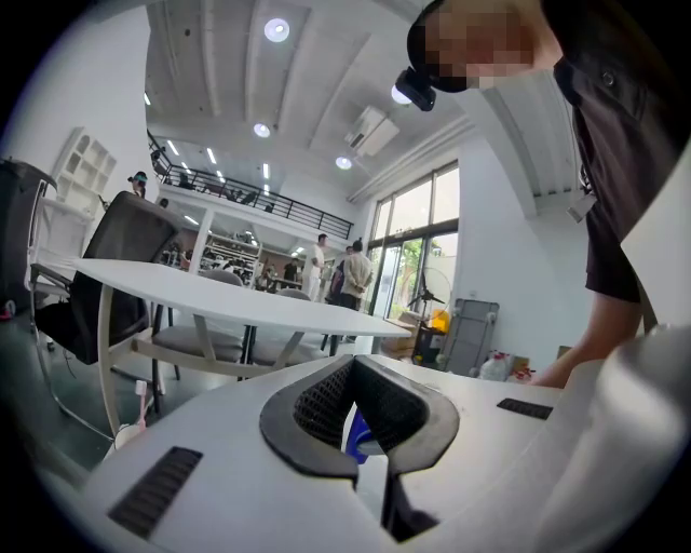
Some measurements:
The distance between the lens and the spot at pixel (x=466, y=160) is two hundred fifty-four centimetres.
The camera depth at the spot at pixel (x=358, y=151) is four hundred twenty-three centimetres.
The camera sees the spot at pixel (x=227, y=167) at a depth of four hundred fifty-five centimetres.
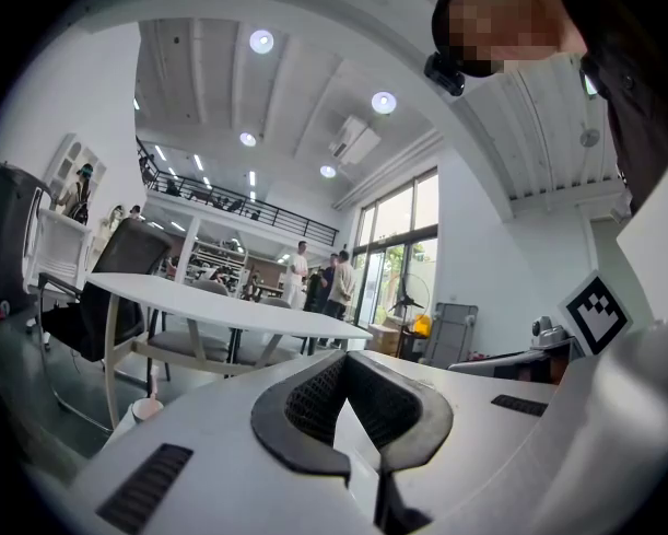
The distance between the lens and the spot at pixel (x=225, y=185) is five hundred forty-one centimetres.
The camera depth at the spot at pixel (x=281, y=222) is five hundred seventy-seven centimetres.
The camera sees the spot at pixel (x=290, y=182) at a depth of five hundred seventy-four centimetres.
